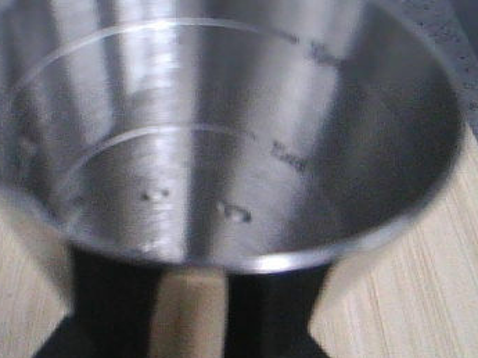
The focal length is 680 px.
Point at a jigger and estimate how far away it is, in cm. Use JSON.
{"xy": [200, 128], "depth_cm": 9.8}
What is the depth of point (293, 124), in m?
0.096
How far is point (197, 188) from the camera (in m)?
0.102
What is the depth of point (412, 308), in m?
0.225
